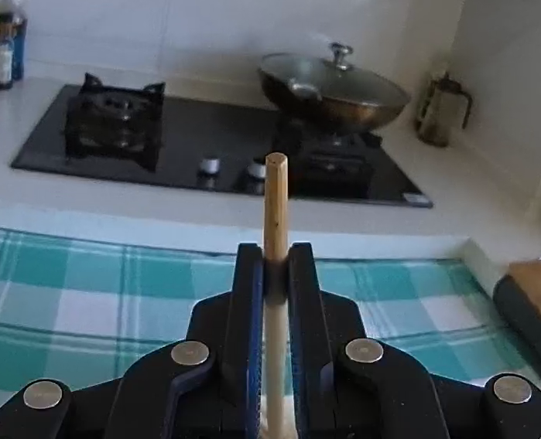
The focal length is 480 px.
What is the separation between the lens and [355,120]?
860 mm

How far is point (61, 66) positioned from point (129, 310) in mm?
764

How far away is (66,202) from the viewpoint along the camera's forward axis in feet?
2.132

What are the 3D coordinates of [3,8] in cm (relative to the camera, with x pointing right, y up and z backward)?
(-61.7, 45.7, -88.9)

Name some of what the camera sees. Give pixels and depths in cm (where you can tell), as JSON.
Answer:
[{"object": "gas hob", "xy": [213, 151]}, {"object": "lidded wok", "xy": [332, 87], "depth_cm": 84.2}, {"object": "wooden chopstick", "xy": [274, 211]}, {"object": "teal checked tablecloth", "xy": [3, 320], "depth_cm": 50.8}]

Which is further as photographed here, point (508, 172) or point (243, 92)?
point (243, 92)

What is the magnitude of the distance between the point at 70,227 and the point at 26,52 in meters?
0.640

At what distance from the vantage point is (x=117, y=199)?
0.690 metres

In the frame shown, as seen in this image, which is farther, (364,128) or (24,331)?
(364,128)

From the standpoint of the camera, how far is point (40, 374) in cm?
46.5

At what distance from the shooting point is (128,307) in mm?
588

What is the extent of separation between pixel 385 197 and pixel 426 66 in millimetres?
573

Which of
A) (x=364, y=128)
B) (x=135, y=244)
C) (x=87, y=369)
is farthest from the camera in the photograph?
(x=364, y=128)

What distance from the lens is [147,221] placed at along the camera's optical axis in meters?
0.670

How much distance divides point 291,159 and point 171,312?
437mm

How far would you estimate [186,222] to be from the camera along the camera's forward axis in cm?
68.5

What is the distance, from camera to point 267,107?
1.180 m

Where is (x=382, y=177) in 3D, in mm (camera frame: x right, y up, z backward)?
(227, 82, -948)
